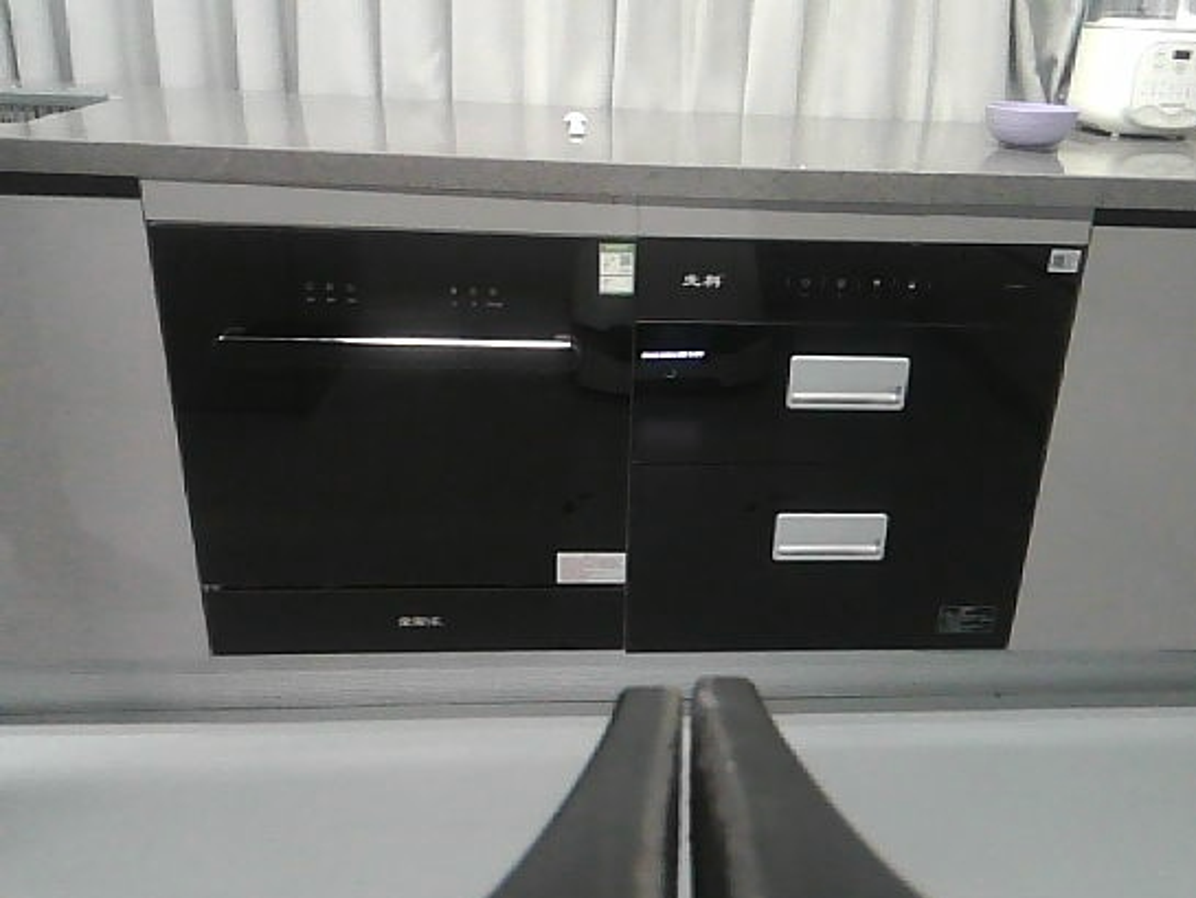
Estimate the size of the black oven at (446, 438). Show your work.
Actual span: about 57.5 cm
Edges: (181, 438), (626, 438)
Span in pixels = 626 - 181 = 445 px
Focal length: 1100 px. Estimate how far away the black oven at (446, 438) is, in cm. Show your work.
Distance from the camera = focal length * actual span / span in pixels = 1100 * 57.5 / 445 = 142.1 cm
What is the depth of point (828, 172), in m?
1.349
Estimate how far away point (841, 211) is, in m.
1.382
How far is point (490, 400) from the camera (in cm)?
144.9
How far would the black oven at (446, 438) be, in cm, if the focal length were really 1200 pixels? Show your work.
Distance from the camera = focal length * actual span / span in pixels = 1200 * 57.5 / 445 = 155.1 cm
